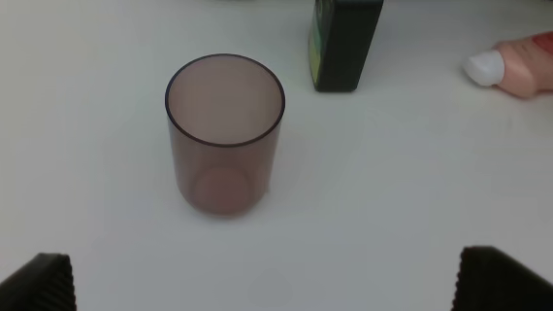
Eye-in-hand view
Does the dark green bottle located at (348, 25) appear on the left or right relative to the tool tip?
right
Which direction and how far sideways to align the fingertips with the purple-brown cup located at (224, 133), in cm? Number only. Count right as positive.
-1.8
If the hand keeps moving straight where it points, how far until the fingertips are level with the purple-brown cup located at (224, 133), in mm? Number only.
277
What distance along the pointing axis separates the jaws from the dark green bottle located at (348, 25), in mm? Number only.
332
